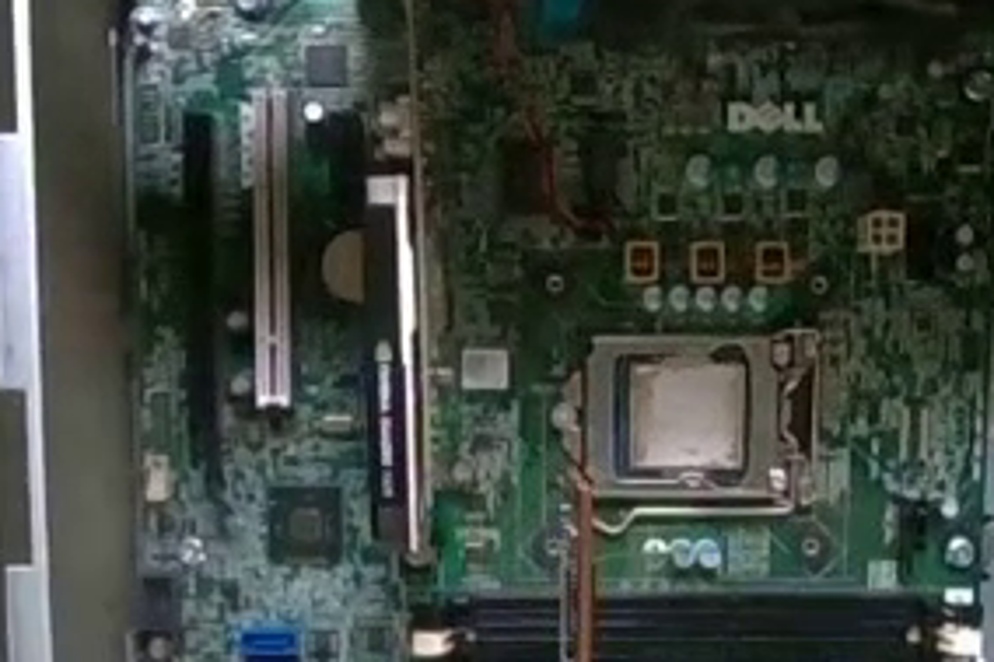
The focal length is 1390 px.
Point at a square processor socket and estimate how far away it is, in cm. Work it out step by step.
Position in the image: (694, 418)
Edge pixels: (583, 426), (814, 419)
Size in pixels = √((814 − 583)² + (426 − 419)²) = 231 px
Real size ≈ 6.6 cm
Distance = focal length × real size ÷ size in pixels = 1390 × 6.6 ÷ 231 = 39.7 cm
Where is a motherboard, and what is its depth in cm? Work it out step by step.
Position in the image: (663, 274)
Edge pixels: (143, 394), (986, 389)
Size in pixels = √((986 − 143)² + (394 − 389)²) = 843 px
Real size ≈ 24.1 cm
Distance = focal length × real size ÷ size in pixels = 1390 × 24.1 ÷ 843 = 39.7 cm
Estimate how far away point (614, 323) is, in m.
0.394
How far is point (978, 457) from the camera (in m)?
0.397
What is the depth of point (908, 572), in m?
0.400
